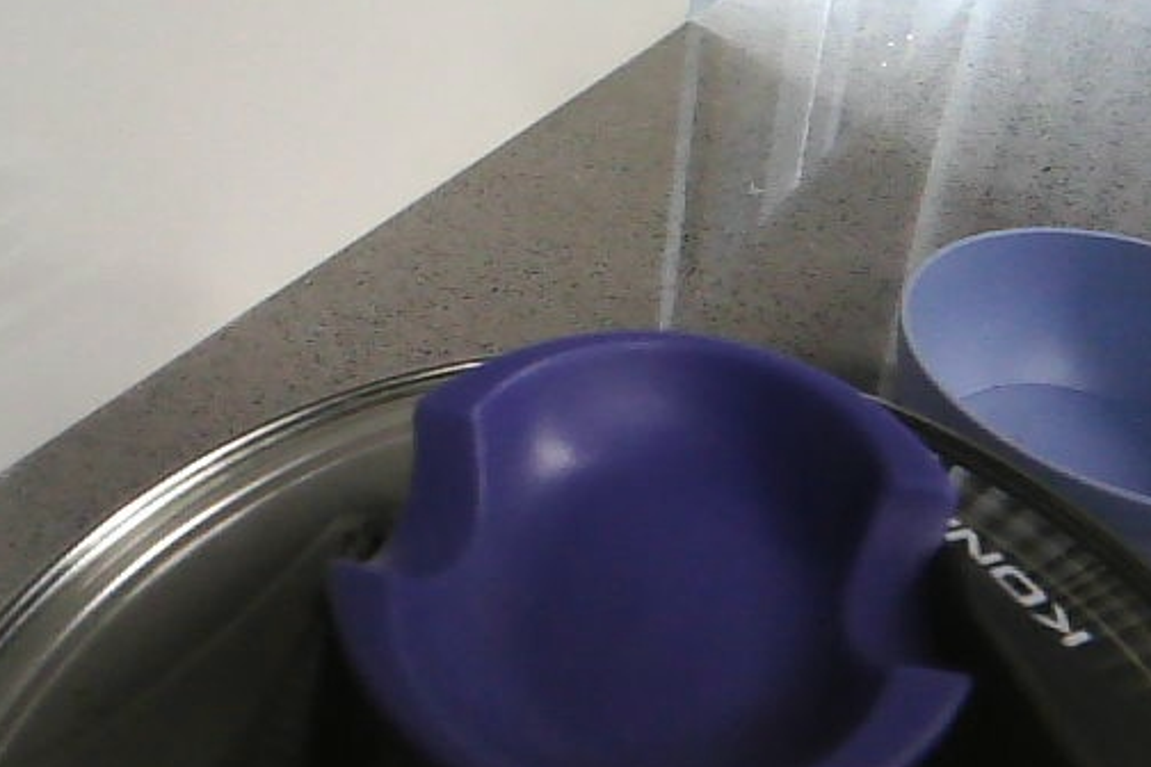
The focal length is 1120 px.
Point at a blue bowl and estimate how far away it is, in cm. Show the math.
Location: (636, 612)
Opposite edges: (416, 457), (940, 737)
Span in pixels = sqrt((940 - 416)^2 + (737 - 457)^2) = 594 px
Physical span ≈ 5.5 cm
Depth = focal length * physical span / span in pixels = 1120 * 5.5 / 594 = 10.4 cm
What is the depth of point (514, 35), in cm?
56.3
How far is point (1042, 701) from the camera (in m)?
0.094
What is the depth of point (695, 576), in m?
0.111
